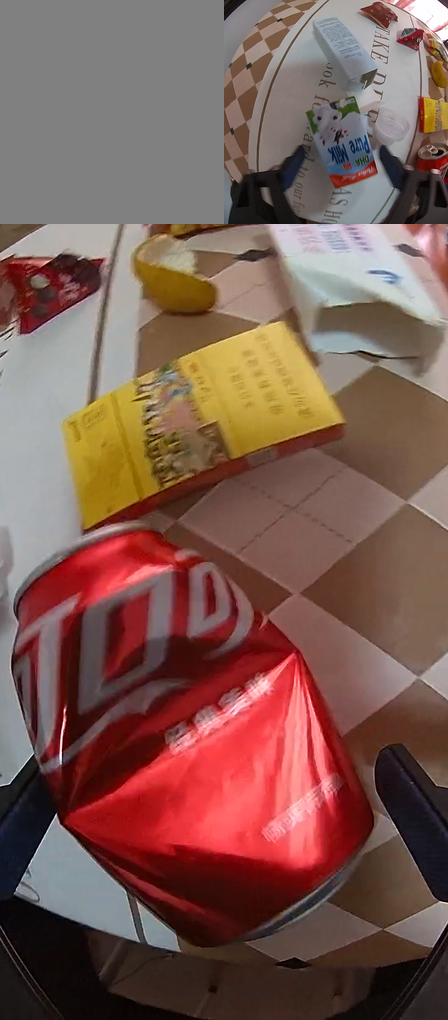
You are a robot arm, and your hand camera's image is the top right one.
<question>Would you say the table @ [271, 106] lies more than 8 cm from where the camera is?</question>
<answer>yes</answer>
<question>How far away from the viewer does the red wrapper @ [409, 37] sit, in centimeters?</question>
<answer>Roughly 12.2 cm.</answer>
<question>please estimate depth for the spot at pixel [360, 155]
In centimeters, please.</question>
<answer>About 9.1 cm from the camera.</answer>
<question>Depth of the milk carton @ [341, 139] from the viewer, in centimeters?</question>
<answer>Roughly 9.1 cm from the viewpoint.</answer>
